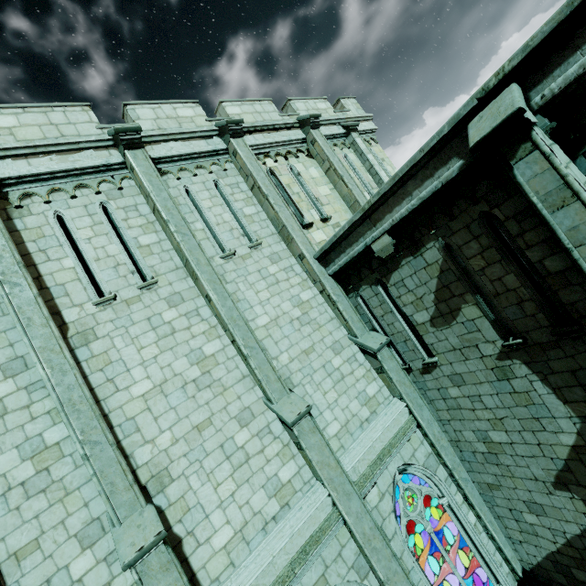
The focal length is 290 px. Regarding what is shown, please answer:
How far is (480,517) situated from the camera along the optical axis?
25.3ft

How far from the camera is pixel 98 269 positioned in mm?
6754

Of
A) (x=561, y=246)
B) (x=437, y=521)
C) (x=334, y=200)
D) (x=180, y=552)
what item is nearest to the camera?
(x=561, y=246)

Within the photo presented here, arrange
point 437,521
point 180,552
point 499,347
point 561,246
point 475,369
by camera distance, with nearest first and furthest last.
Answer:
point 561,246
point 180,552
point 499,347
point 475,369
point 437,521

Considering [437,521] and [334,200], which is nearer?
[437,521]

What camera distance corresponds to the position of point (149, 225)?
25.3 ft

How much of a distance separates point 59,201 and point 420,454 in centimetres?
1114

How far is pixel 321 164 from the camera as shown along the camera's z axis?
11625 millimetres

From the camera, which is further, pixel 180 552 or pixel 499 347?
pixel 499 347

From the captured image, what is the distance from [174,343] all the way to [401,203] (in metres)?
5.98

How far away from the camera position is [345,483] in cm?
648

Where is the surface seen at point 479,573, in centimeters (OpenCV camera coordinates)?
(500, 753, 786)

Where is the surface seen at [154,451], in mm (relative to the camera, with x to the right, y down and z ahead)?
(-2717, 3111, 5738)

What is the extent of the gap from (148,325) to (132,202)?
134 inches

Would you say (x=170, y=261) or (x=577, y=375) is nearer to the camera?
(x=577, y=375)

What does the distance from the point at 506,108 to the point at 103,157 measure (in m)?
8.76

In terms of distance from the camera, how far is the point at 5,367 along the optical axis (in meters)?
5.43

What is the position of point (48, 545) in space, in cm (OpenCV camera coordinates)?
(-390, 403, 468)

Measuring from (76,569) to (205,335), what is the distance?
439cm

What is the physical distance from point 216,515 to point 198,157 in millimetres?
9304

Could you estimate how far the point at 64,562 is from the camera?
466 cm

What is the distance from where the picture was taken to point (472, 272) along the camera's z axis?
6027 mm

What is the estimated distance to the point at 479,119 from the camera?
4.63 metres
